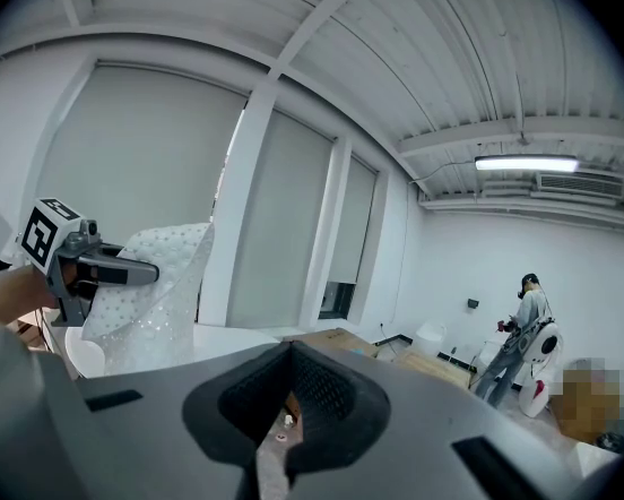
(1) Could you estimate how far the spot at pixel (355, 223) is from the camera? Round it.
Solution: It's about 81 in away.
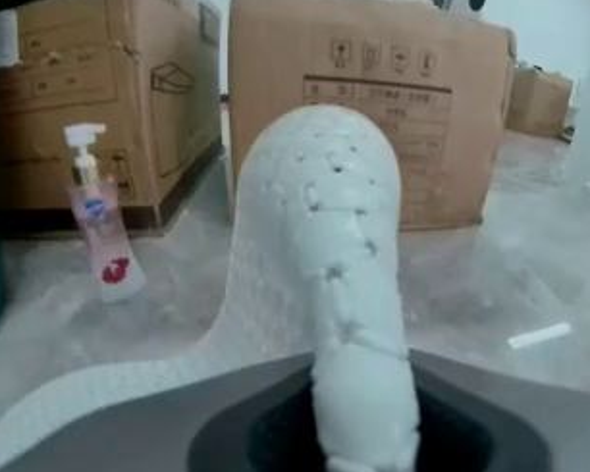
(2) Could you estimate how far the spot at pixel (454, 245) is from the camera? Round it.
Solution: It's about 21 in away.
